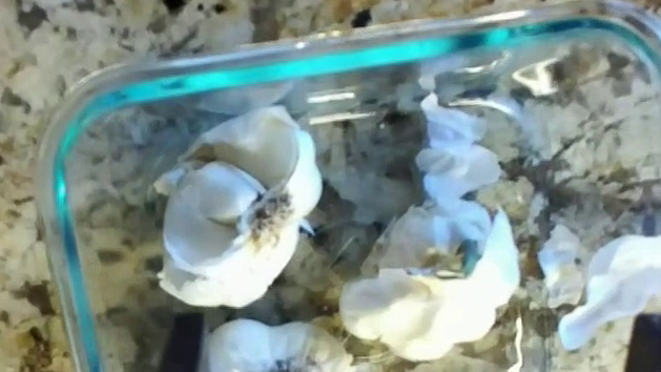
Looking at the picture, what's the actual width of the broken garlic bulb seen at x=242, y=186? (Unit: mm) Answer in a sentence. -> To fit around the broken garlic bulb seen at x=242, y=186, the fingers should spread 45 mm.
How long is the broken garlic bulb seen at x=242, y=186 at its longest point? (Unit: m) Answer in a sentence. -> The overall length of the broken garlic bulb seen at x=242, y=186 works out to 0.065 m.
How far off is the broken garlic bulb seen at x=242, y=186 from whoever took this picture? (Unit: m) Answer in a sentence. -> The camera is separated from the broken garlic bulb seen at x=242, y=186 by 0.217 m.
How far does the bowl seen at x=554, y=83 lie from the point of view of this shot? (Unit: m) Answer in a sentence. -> From where the picture was taken, the bowl seen at x=554, y=83 is about 0.243 m away.
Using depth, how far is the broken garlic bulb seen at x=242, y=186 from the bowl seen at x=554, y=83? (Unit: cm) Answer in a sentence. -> The Euclidean distance from the broken garlic bulb seen at x=242, y=186 to the bowl seen at x=554, y=83 measures 10.7 cm.
